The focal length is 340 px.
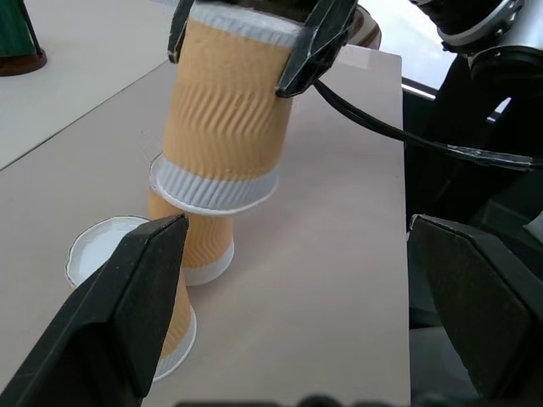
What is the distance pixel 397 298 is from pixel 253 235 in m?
0.129

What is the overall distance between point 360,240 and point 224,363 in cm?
16.1

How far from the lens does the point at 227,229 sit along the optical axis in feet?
0.786

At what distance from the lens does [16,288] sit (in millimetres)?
231

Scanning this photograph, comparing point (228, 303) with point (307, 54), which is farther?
point (228, 303)

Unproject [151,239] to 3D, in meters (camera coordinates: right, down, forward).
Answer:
(-0.027, 0.008, 0.076)

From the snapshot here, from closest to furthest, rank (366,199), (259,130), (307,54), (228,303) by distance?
(307,54) → (259,130) → (228,303) → (366,199)

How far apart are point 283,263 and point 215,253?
65 mm

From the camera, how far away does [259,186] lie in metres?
0.181

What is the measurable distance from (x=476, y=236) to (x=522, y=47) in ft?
0.875

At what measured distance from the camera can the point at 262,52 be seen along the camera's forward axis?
0.434ft

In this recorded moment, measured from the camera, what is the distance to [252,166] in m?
0.170

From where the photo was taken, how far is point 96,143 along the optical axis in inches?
14.24

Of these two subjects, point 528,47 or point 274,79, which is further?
point 528,47

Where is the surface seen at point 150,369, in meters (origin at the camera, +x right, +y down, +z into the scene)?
(-0.027, 0.036, 0.073)

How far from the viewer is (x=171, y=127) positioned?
165 mm

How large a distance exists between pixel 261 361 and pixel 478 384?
0.165 metres

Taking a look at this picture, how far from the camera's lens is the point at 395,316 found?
253 millimetres

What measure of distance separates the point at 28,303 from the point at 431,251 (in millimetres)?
253

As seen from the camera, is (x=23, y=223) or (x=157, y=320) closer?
(x=157, y=320)

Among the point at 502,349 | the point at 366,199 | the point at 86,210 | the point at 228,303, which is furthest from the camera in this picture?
the point at 366,199

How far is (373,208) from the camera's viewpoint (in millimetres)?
342

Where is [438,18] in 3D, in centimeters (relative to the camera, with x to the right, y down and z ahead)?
(13.3, -15.0, 26.6)
